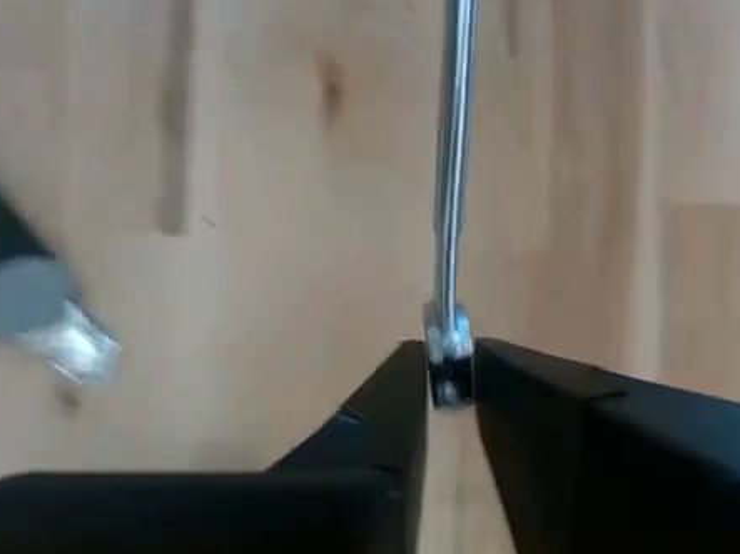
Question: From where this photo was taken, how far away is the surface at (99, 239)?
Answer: 0.205 metres

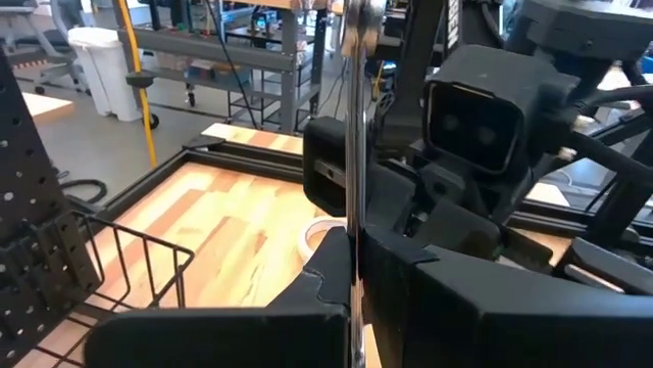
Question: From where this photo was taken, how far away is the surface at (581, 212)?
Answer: 0.576 metres

